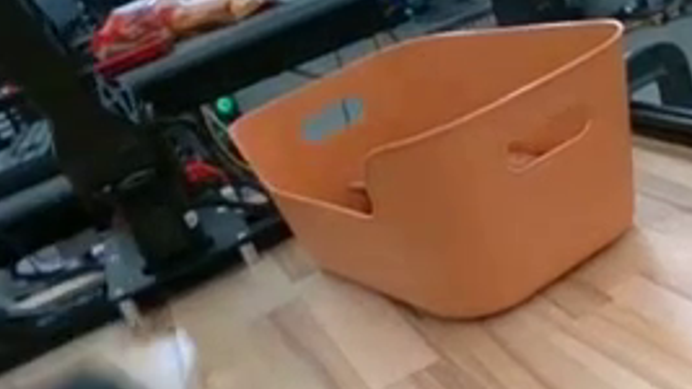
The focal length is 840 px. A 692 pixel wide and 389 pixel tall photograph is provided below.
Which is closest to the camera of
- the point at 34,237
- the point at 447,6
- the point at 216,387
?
the point at 216,387

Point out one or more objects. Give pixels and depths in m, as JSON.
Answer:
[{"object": "basket", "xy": [447, 180], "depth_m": 0.445}]

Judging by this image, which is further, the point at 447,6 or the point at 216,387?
the point at 447,6

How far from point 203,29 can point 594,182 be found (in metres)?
0.748

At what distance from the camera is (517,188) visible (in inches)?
18.04

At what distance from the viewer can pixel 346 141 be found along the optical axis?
2.277ft

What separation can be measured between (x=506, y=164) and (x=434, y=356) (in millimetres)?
114

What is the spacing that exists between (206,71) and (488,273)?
0.624 m

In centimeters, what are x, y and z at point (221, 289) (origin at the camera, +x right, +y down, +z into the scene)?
(-9.8, 7.8, 68.6)

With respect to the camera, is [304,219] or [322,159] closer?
[304,219]

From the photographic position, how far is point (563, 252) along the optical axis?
1.588 feet

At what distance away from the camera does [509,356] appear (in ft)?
1.419

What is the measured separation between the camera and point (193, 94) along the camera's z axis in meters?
1.012

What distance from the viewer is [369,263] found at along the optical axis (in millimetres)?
533

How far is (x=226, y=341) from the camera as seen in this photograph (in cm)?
59.1

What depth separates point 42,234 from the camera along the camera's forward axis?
3.180 feet

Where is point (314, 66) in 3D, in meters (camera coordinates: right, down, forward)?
(-0.035, -0.157, 1.091)

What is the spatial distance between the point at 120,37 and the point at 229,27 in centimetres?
15.1
